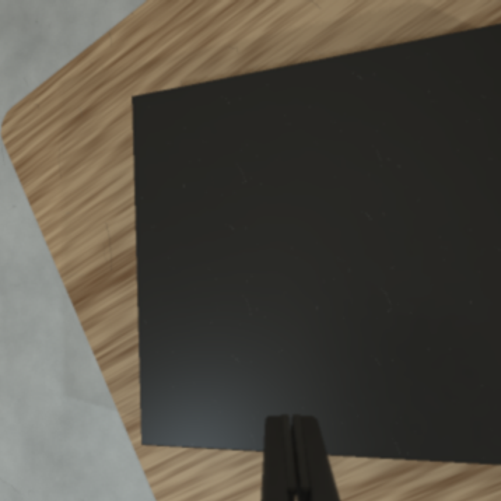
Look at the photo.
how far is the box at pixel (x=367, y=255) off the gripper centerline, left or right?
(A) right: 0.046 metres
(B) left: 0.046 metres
A

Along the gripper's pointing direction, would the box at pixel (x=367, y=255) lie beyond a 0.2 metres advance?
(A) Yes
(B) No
B

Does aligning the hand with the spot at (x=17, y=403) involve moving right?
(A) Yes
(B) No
B

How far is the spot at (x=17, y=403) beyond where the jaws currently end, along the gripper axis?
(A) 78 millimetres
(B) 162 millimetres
B

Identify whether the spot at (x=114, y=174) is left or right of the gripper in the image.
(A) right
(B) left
B

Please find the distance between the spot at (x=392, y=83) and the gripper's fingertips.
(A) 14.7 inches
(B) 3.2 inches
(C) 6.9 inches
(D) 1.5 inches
C

